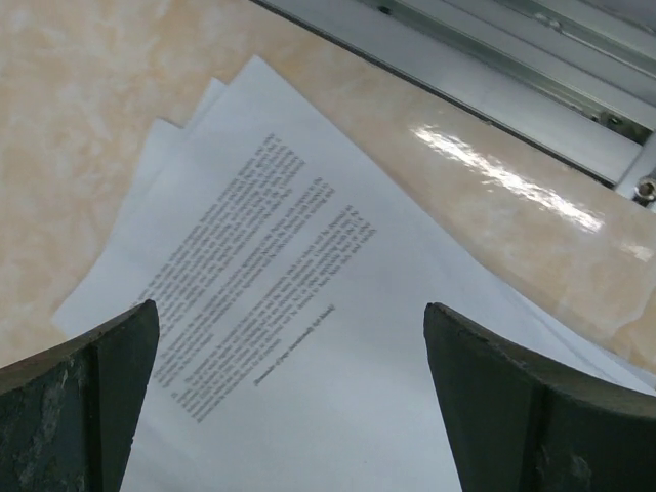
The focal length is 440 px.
By how much, and which way, is the metal rail near x=523, y=62 off to the side of the gripper? Use cm. Use signs: + is left. -11.7
What forward advance puts the fingertips level with the files near x=297, y=309? Use cm. 5.6
Distance from the jaw tips to the metal rail near x=523, y=62 along the approach axis? Use cm. 13.6
how far left-right is the files near x=297, y=309 relative to the hand
Use cm. Count left as positive. -0.2
